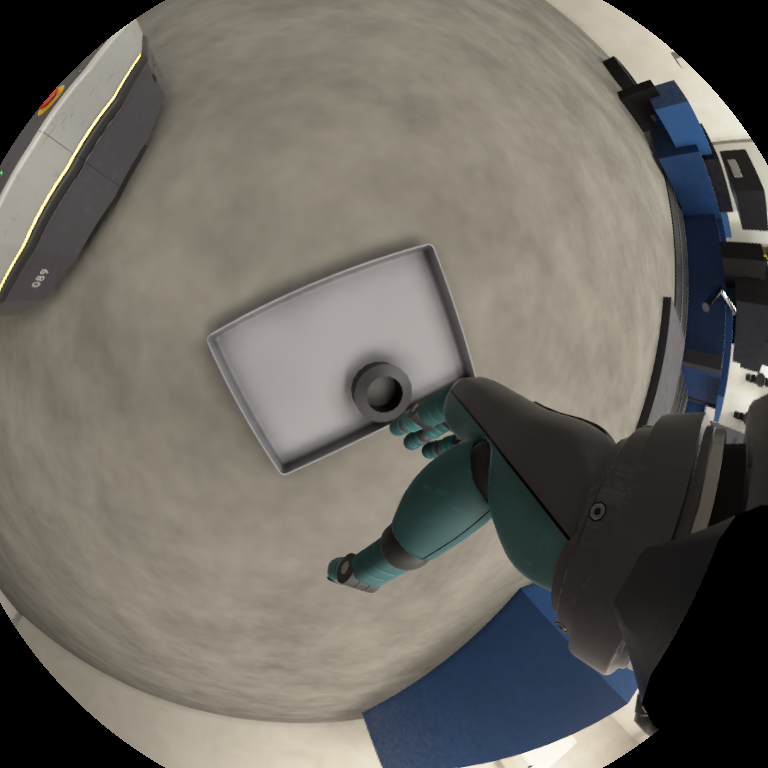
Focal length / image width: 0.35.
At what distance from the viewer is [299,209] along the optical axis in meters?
0.329

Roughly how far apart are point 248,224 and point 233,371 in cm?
22.5

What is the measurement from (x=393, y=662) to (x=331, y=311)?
1438mm

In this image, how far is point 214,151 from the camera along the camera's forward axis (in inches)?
10.05

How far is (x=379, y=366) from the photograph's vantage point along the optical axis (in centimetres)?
38.4

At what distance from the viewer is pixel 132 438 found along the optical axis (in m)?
0.319

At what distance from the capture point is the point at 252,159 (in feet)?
0.925

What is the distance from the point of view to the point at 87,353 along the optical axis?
0.850ft

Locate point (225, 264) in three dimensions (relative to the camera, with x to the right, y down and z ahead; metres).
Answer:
(-0.234, -0.177, 0.318)

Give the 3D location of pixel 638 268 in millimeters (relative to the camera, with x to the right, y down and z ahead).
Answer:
(970, -440, 613)

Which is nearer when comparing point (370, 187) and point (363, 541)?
point (370, 187)

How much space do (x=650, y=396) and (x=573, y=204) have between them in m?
0.928

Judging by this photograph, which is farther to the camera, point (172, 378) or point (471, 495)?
point (172, 378)

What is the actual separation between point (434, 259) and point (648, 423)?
1.237 meters

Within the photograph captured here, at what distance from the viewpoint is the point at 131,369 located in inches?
11.80

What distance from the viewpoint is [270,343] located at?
14.24 inches

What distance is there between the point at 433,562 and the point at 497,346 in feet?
1.806

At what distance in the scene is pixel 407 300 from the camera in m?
0.405

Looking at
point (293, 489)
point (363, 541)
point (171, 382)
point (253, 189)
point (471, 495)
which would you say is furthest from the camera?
point (363, 541)

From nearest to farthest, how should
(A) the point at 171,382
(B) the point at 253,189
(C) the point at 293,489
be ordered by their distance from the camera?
(B) the point at 253,189 < (A) the point at 171,382 < (C) the point at 293,489

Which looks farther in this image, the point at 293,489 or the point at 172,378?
the point at 293,489

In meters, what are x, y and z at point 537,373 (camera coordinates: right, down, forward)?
(0.341, -0.023, 0.524)

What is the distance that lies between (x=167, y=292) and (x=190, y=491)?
346 mm
